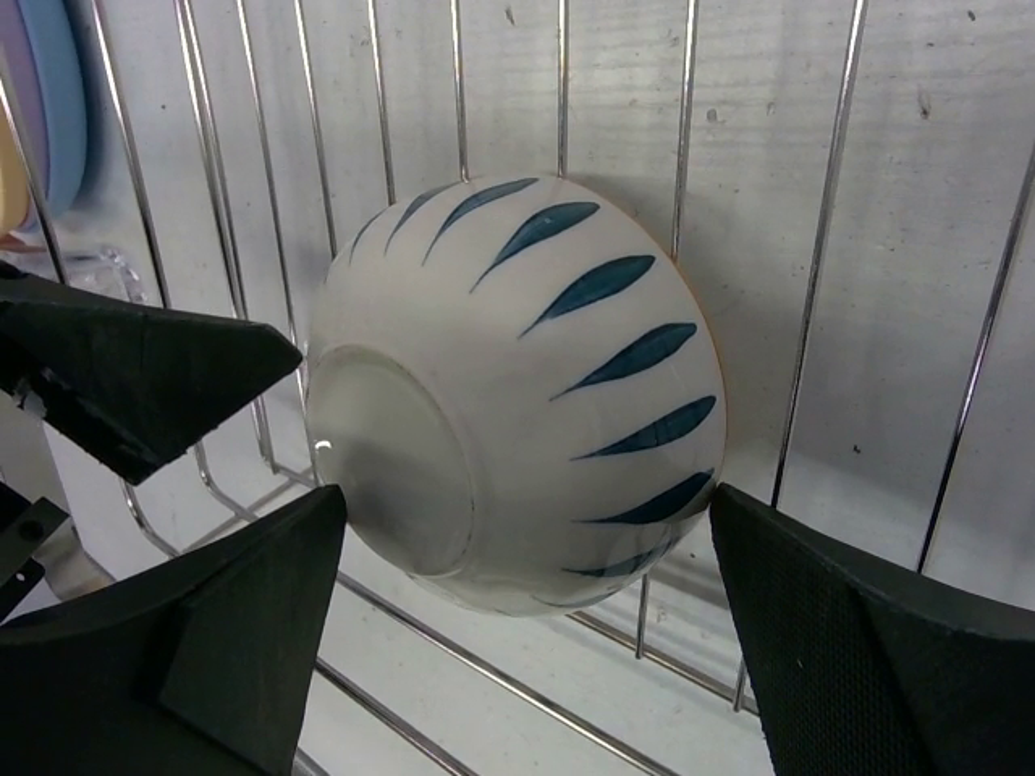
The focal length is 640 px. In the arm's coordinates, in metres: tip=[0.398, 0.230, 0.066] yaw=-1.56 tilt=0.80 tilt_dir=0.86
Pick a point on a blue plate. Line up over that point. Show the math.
Blue plate: pixel (62, 76)
Going straight down, the gripper lands at: (524, 474)
Gap right in the picture ≈ -0.308 m
Gap up in the picture ≈ 0.101 m
Picture right, in the arm's axes = (cos(yaw), sin(yaw)) = (cos(-1.56), sin(-1.56)) = (0.011, -1.000)
Picture up, in the arm's axes = (-sin(yaw), cos(yaw)) = (1.000, 0.011)
Move = gap right × picture right + gap up × picture up = -0.308 × (0.011, -1.000) + 0.101 × (1.000, 0.011) = (0.098, 0.309) m
Goal = tip + move = (0.398, 0.230) + (0.098, 0.309) = (0.496, 0.539) m
Length of the move = √(0.098² + 0.309²) = 0.324 m
Already lined up (within 0.02 m)? 0.324 ≥ 0.02, so no
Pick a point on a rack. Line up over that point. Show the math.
Rack: pixel (196, 73)
Going straight down, the gripper lands at: (524, 474)
Gap right in the picture ≈ -0.216 m
Gap up in the picture ≈ 0.099 m
Picture right, in the arm's axes = (cos(yaw), sin(yaw)) = (cos(-1.56), sin(-1.56)) = (0.011, -1.000)
Picture up, in the arm's axes = (-sin(yaw), cos(yaw)) = (1.000, 0.011)
Move = gap right × picture right + gap up × picture up = -0.216 × (0.011, -1.000) + 0.099 × (1.000, 0.011) = (0.097, 0.217) m
Goal = tip + move = (0.398, 0.230) + (0.097, 0.217) = (0.495, 0.447) m
Length of the move = √(0.097² + 0.217²) = 0.238 m
Already lined up (within 0.02 m)? 0.238 ≥ 0.02, so no
